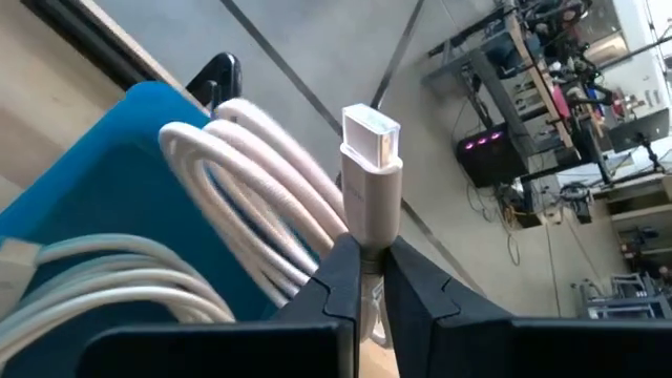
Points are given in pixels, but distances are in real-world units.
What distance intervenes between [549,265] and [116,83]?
5045 mm

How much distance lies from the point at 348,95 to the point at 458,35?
5.728 ft

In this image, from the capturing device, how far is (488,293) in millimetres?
2964

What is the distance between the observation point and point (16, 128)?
0.660 ft

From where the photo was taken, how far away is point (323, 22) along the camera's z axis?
220.5cm

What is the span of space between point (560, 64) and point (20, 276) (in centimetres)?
345.8

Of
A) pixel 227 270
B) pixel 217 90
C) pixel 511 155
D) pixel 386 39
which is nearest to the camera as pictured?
pixel 227 270

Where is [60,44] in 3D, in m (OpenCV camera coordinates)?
(-0.194, -0.100, 0.231)

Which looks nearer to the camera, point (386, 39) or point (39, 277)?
point (39, 277)

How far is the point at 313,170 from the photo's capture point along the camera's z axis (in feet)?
0.41

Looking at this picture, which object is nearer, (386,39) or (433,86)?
(386,39)

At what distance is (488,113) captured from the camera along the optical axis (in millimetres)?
3383

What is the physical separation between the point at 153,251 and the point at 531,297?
415.0 centimetres

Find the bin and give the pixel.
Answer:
(95,167)

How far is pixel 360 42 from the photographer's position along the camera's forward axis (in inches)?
98.20

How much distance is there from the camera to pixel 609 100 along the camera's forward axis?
302.3 centimetres

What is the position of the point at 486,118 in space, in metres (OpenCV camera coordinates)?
(1.411, -0.710, 3.338)

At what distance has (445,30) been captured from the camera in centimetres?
384.8
